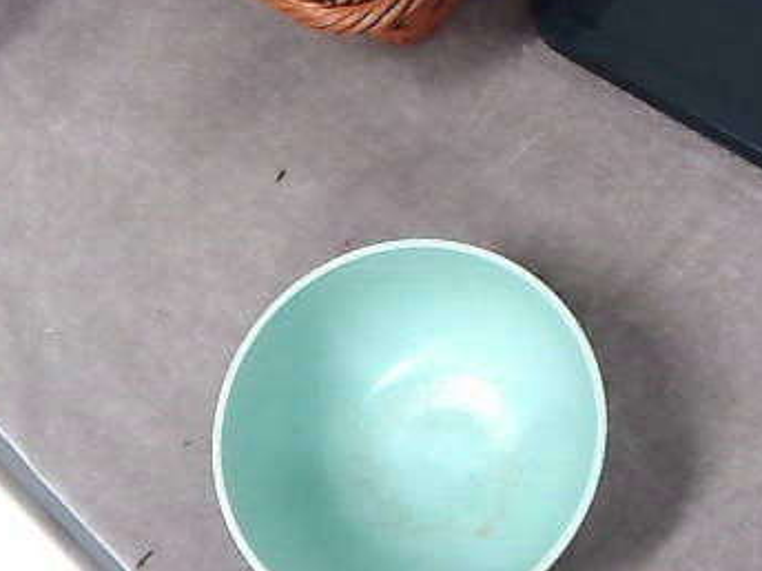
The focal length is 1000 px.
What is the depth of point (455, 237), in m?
0.37
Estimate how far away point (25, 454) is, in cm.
40.0
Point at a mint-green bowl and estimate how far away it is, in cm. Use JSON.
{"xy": [408, 419], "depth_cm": 35.2}
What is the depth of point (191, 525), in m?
0.37
